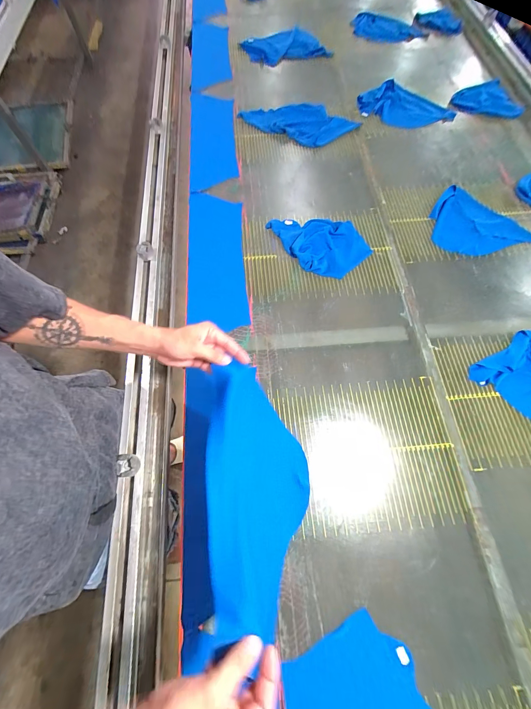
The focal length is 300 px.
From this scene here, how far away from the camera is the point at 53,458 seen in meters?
0.321

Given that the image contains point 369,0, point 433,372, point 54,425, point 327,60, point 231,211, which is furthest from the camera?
point 369,0

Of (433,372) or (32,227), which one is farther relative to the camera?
(32,227)

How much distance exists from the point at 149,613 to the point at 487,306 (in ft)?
3.206

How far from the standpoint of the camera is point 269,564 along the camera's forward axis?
0.553 meters

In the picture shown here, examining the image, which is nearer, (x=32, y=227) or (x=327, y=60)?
(x=327, y=60)

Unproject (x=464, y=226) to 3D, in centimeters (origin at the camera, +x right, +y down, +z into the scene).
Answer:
(55.7, -36.2, 82.6)

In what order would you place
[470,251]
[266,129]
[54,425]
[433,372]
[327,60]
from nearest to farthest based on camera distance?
[54,425]
[433,372]
[470,251]
[266,129]
[327,60]

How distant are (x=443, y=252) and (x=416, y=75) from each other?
1.055 meters

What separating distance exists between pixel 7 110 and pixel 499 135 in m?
2.616

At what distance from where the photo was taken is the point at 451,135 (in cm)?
100.5

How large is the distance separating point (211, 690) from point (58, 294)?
476 millimetres

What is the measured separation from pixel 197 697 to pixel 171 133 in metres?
1.300

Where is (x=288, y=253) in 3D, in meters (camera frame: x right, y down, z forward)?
(0.064, -0.279, 0.800)

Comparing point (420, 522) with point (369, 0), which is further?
point (369, 0)

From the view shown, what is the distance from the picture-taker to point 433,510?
0.590m

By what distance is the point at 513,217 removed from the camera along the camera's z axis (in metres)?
0.867

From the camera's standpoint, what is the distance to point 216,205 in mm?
910

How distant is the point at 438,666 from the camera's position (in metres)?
0.517

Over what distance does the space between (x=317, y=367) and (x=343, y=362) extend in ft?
0.202

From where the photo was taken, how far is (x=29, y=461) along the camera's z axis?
0.289 meters

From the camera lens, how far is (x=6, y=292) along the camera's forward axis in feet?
1.056

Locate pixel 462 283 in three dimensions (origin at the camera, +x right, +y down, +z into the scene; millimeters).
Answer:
(516, -190, 784)
